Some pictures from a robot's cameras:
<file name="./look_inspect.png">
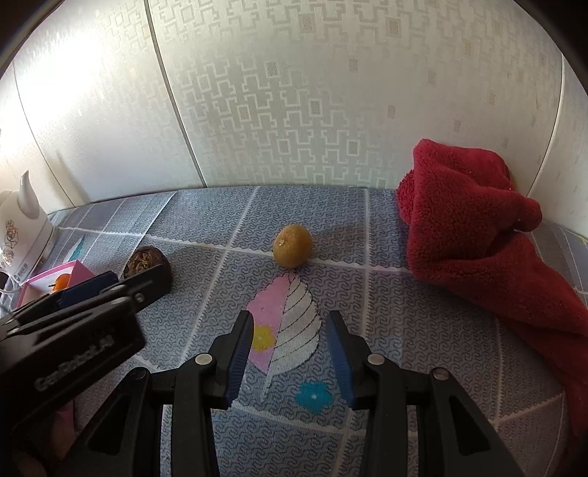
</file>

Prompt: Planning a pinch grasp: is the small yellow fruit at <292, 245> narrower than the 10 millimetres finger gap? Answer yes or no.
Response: No.

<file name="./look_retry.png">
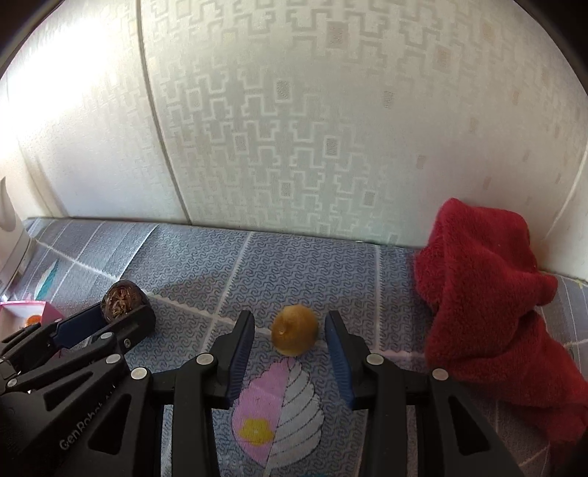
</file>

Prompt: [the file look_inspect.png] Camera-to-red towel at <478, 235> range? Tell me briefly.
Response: I'd estimate 90 millimetres.

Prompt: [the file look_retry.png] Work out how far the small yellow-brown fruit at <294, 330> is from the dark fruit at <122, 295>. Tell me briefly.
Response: It's about 116 millimetres.

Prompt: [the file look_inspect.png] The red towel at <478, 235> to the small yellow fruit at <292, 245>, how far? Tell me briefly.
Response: My estimate is 111 millimetres.

